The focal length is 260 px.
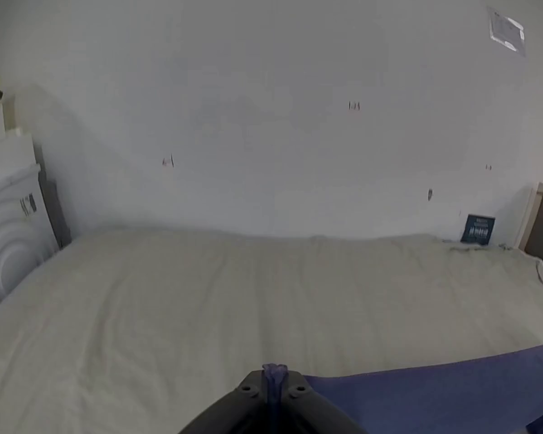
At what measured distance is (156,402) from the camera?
1.016 feet

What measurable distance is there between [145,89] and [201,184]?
421 mm

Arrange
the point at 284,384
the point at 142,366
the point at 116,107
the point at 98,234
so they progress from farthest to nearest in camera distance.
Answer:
the point at 98,234 → the point at 116,107 → the point at 142,366 → the point at 284,384

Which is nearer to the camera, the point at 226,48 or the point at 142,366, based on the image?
the point at 142,366

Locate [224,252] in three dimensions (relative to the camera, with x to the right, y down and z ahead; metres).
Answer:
(-0.147, 0.109, 0.787)

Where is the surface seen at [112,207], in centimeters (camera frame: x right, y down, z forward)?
(-68.2, -6.4, 98.1)

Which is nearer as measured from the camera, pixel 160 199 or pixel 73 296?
pixel 73 296

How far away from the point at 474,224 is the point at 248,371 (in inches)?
43.16

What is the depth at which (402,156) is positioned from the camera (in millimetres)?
844

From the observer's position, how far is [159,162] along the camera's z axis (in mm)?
906

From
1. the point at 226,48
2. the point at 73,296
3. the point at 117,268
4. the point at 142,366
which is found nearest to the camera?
the point at 142,366

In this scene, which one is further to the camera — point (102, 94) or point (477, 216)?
point (477, 216)

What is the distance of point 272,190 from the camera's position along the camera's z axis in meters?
0.922

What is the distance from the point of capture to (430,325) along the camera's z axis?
47.3cm

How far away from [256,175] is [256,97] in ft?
0.884

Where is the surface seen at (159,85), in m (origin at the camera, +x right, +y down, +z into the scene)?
(-0.392, -0.483, 0.800)

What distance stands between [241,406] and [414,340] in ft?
1.687

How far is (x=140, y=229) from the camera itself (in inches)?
37.07

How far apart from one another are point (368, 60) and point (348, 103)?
173 mm

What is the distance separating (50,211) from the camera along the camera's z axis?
92.4 cm

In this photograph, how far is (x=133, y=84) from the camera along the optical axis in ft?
2.619

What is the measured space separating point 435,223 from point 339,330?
727 mm

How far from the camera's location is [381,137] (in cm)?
82.7
